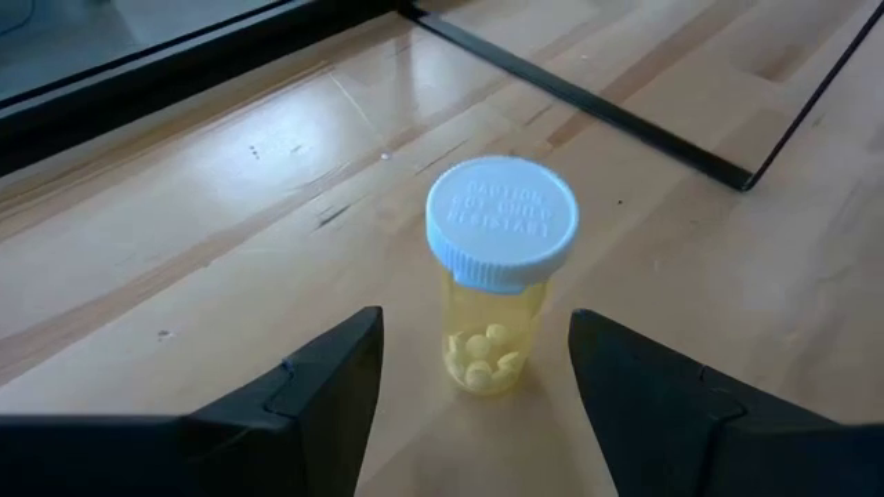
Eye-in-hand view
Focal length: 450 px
How far is the yellow pill bottle at [497, 278] from my fingertips, in cm?
3.0 centimeters

